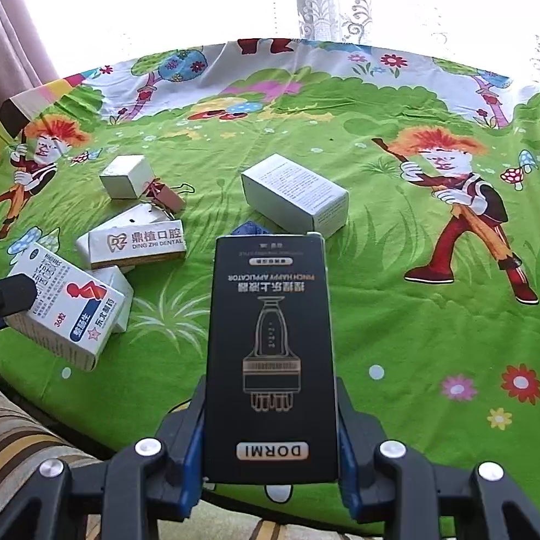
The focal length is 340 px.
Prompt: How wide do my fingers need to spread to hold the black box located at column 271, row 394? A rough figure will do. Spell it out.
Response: four centimetres

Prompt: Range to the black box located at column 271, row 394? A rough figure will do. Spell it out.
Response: nine centimetres

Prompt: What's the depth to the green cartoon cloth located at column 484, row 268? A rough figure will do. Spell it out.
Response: twenty-three centimetres

